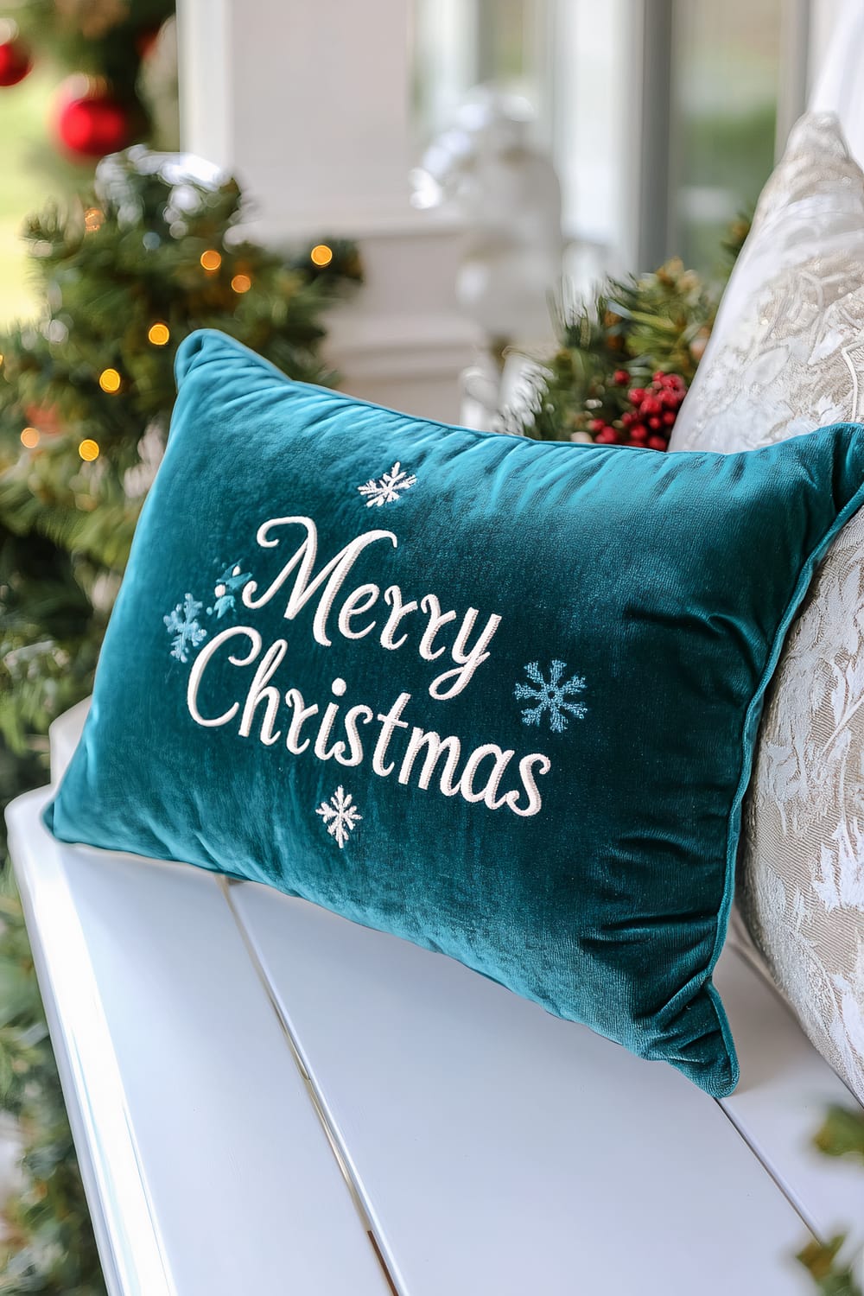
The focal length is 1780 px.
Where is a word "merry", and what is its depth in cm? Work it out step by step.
Location: (367, 603)
Edge pixels: (258, 541), (483, 660)
Size in the image = √((483 - 258)² + (660 - 541)²) = 255 px
Real size ≈ 16.3 cm
Depth = focal length · real size / size in the image = 1780 · 16.3 / 255 = 113.8 cm
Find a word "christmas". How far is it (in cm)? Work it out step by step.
Location: (360, 717)
Edge pixels: (244, 600), (539, 795)
Size in the image = √((539 - 244)² + (795 - 600)²) = 354 px
Real size ≈ 22.5 cm
Depth = focal length · real size / size in the image = 1780 · 22.5 / 354 = 113.1 cm
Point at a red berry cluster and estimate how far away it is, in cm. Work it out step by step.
Location: (644, 414)
Edge pixels: (600, 443), (682, 383)
Size in the image = √((682 - 600)² + (443 - 383)²) = 102 px
Real size ≈ 8.1 cm
Depth = focal length · real size / size in the image = 1780 · 8.1 / 102 = 141.4 cm
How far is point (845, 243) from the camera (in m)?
1.22
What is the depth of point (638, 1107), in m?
1.13
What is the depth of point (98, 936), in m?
1.27
